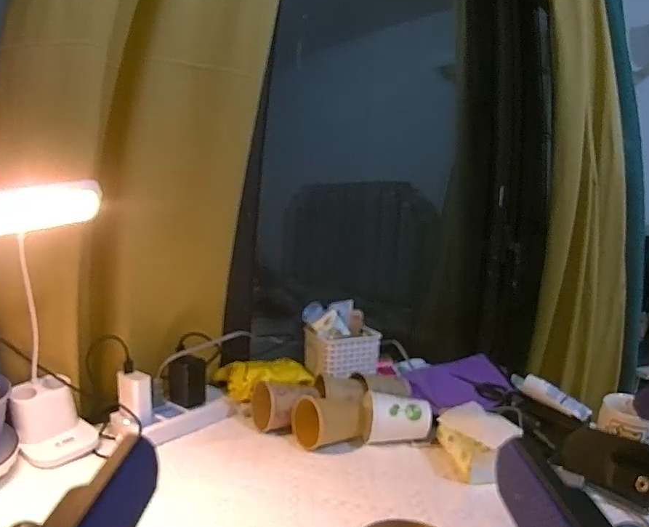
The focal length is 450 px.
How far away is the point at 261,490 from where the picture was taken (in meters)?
0.43

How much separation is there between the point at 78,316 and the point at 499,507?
0.55 meters

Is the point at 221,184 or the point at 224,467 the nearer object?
the point at 224,467

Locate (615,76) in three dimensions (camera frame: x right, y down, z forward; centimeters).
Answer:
(90.1, -62.3, 109.7)

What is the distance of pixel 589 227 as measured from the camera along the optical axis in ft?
3.58

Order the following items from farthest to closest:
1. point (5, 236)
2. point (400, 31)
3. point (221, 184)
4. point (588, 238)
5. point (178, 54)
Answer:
point (588, 238) → point (400, 31) → point (221, 184) → point (178, 54) → point (5, 236)

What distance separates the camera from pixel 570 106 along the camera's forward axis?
1.07 metres

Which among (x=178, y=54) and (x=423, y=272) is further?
(x=423, y=272)

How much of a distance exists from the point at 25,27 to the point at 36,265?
0.28 meters

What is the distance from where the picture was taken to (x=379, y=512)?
40.3cm

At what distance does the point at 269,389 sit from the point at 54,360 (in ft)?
0.94

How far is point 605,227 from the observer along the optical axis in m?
1.09

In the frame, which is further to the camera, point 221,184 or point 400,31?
point 400,31

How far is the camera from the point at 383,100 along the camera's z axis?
3.205 feet

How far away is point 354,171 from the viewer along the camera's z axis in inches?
36.13

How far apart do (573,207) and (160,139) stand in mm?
1055

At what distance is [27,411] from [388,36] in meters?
1.04

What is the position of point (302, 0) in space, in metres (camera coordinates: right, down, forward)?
(-0.041, -0.517, 0.761)

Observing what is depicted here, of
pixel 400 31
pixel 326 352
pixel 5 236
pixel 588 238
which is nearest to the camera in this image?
pixel 5 236

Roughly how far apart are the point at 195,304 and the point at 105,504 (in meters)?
0.55

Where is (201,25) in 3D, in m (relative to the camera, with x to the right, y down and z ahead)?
(-0.159, -0.322, 0.517)

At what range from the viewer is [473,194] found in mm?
1272

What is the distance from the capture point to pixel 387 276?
1.04 metres
